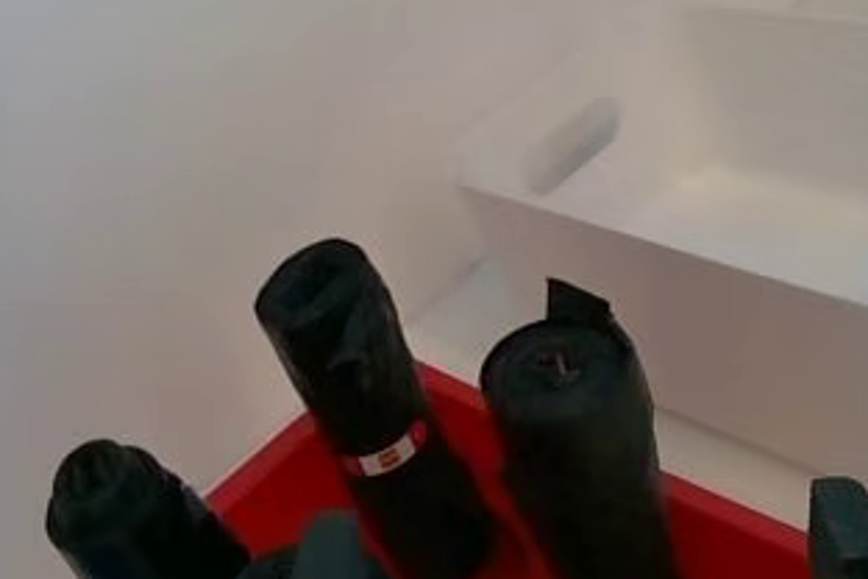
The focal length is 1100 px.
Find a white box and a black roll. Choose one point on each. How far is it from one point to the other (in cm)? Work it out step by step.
White box: at (713, 171), depth ≈ 65.9 cm
Black roll: at (566, 382), depth ≈ 30.8 cm
Difference across the image ≈ 11.3 cm
Depth difference = 65.9 − 30.8 = 35.1 cm
Straight-line distance = √(difference across the image² + depth difference²) = √(11.3² + 35.1²) = 36.9 cm
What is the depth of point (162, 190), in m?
0.497
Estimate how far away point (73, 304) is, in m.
0.475
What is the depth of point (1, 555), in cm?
47.2
